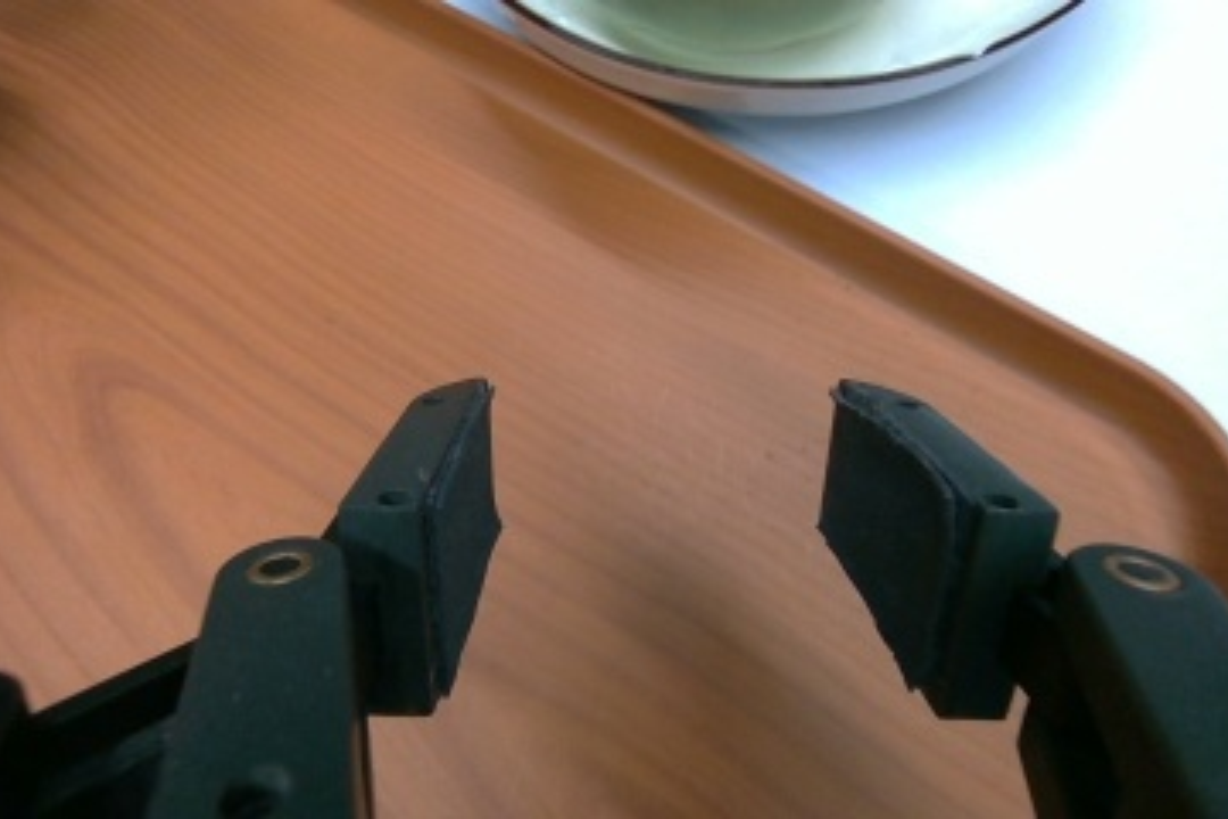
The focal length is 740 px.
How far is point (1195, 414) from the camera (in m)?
0.134
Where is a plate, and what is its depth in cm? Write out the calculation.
Location: (673, 76)
Endpoints: (550, 58), (1011, 58)
Span in pixels = 1011 - 550 = 461 px
Physical span: about 10.0 cm
Depth = focal length * physical span / span in pixels = 740 * 10.0 / 461 = 16.1 cm
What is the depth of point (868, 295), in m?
0.159
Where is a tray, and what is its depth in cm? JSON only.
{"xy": [247, 216], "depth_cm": 17.8}
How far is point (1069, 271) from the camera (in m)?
0.164
